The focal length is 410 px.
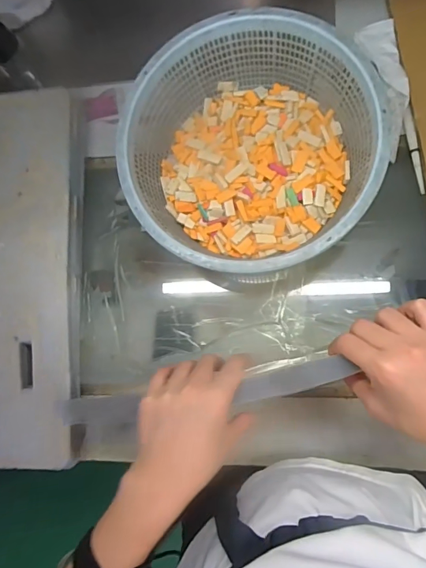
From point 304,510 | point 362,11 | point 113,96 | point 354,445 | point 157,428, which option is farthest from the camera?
point 113,96

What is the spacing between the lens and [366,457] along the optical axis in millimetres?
439

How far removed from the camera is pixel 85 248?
524 millimetres

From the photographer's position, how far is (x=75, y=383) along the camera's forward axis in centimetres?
46.1

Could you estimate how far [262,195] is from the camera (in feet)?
1.512

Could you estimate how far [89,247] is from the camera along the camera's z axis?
537mm

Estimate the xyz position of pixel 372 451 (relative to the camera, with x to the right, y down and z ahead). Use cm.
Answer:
(17.2, 18.2, 43.7)

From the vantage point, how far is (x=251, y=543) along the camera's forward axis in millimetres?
321

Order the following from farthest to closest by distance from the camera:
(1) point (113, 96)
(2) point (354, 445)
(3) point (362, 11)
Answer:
(1) point (113, 96)
(3) point (362, 11)
(2) point (354, 445)

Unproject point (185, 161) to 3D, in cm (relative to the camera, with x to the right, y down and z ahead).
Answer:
(-3.2, -14.1, 49.3)

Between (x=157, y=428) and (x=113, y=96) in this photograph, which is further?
(x=113, y=96)

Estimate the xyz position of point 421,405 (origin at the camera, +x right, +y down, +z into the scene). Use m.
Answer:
(0.145, 0.085, 0.281)

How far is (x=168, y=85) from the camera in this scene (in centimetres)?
46.4

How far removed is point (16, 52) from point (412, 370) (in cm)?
61.8

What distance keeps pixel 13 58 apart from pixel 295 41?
0.382 metres

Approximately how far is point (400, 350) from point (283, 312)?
0.647 ft

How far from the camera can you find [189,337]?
499 mm

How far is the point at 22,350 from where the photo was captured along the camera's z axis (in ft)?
1.507

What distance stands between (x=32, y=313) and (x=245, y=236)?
25.1 cm

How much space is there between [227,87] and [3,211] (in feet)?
0.976

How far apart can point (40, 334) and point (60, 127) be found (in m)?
0.240

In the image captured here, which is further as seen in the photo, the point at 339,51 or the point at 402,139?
the point at 402,139

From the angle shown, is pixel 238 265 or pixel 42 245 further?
pixel 42 245
